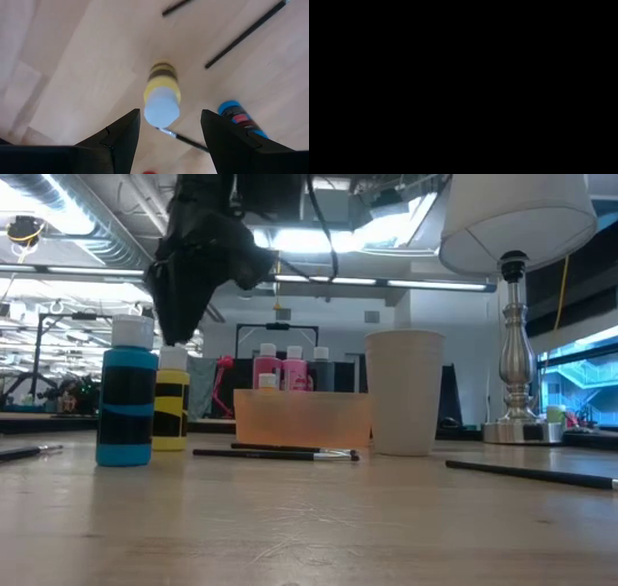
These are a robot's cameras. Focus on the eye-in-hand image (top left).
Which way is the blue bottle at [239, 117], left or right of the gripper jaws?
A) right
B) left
A
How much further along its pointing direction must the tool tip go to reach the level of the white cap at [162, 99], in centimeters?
0.7 cm
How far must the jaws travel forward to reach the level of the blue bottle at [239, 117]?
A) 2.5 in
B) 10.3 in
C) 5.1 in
A
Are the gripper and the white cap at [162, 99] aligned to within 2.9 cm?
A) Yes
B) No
A
